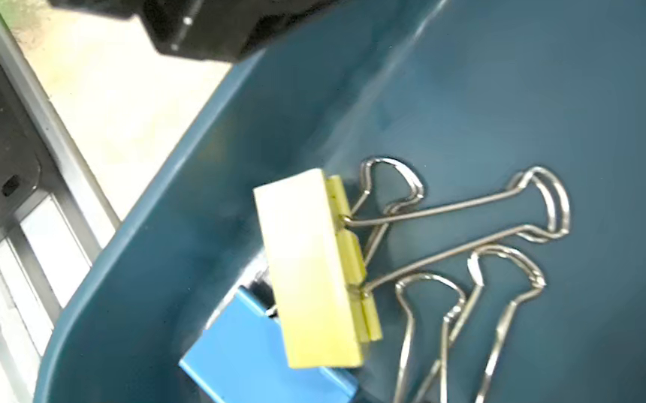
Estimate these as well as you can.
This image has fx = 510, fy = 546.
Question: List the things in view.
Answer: Yellow binder clip, blue binder clip, dark teal bin

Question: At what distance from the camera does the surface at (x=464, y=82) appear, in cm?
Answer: About 18.0 centimetres.

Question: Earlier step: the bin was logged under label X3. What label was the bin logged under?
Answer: X3

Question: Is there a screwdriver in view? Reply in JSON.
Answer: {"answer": "no"}

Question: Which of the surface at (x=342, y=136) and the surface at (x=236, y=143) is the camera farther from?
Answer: The surface at (x=342, y=136).

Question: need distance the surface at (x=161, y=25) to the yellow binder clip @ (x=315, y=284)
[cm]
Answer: About 8.6 centimetres.

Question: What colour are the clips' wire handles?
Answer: Silver

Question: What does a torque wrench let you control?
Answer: How tightly a fastener is turned

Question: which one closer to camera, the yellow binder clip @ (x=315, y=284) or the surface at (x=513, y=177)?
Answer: The yellow binder clip @ (x=315, y=284).

